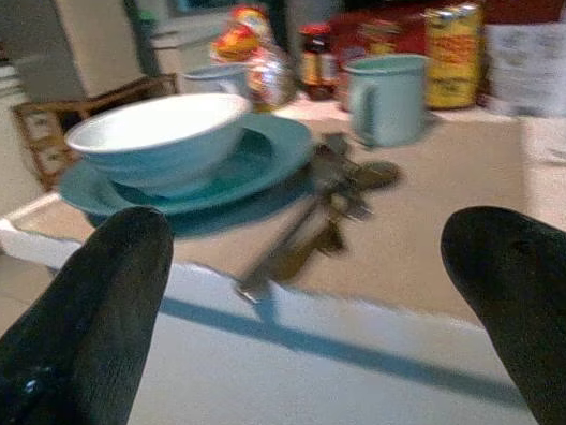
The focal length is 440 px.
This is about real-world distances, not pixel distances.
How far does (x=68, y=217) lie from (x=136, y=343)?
0.34 meters

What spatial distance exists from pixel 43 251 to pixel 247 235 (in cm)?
18.1

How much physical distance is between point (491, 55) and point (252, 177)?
0.29 meters

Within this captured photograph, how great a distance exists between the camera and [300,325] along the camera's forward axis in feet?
0.86

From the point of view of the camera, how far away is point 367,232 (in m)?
0.29

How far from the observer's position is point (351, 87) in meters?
0.42

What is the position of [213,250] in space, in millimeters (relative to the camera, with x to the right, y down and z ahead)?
(-47, 26, 298)

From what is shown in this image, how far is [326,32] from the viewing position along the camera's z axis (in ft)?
1.90

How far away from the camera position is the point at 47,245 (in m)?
0.35

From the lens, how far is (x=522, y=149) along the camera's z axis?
379 millimetres

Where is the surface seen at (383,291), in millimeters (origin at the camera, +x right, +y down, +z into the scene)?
(55, 43, 242)

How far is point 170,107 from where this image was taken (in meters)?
0.43

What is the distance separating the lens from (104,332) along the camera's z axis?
0.07 metres

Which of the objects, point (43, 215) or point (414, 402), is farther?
point (43, 215)

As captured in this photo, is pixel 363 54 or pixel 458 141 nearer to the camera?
pixel 458 141

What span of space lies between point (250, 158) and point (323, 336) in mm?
203

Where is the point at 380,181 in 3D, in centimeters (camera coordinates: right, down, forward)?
(7.7, -2.4, 34.7)

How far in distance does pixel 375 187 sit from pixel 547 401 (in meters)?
0.28

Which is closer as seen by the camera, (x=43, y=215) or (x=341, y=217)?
(x=341, y=217)

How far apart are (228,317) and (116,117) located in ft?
0.78

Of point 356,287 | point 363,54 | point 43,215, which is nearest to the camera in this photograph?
point 356,287

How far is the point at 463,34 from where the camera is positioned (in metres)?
0.46

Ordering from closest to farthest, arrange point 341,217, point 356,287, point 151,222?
point 151,222 → point 356,287 → point 341,217
